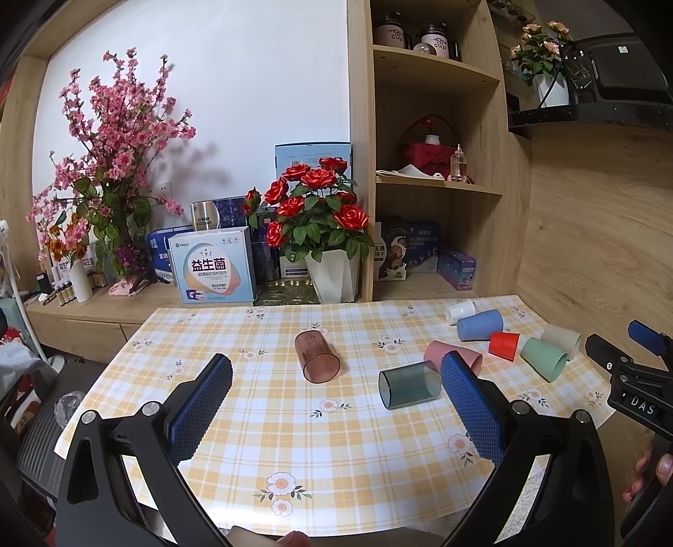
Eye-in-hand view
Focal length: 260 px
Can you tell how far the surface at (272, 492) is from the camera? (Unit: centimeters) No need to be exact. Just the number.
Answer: 25
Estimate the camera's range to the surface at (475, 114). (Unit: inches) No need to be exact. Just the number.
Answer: 26
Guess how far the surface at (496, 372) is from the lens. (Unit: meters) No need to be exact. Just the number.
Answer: 0.44
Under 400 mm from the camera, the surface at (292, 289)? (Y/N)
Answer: N
